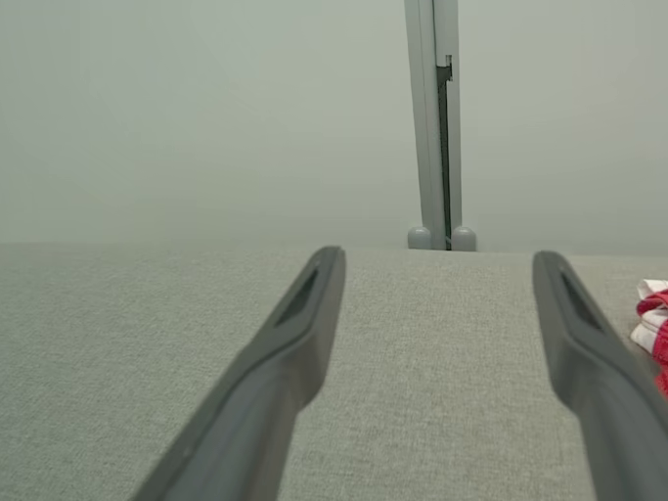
camera-nearest of pixel <270, 413> and pixel <137, 269>:
pixel <270, 413>
pixel <153, 276> z-depth:
48.5 centimetres
real distance pixel <598, 350> to pixel <137, 269>:
48.9 centimetres
pixel <70, 264> range from camera:
54.4 centimetres
